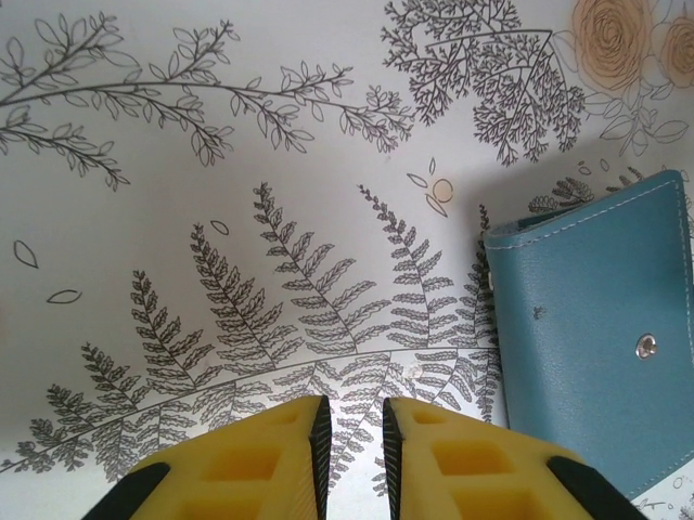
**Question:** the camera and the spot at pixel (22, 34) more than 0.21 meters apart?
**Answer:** no

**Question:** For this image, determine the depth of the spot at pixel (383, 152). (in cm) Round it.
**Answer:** approximately 12 centimeters

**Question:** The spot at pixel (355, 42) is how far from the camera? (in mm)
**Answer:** approximately 117 millimeters

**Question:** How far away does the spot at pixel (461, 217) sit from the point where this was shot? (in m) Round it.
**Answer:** approximately 0.14 meters

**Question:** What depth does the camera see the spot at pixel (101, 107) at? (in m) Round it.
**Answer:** approximately 0.10 meters

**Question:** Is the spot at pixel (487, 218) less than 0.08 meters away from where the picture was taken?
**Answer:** no

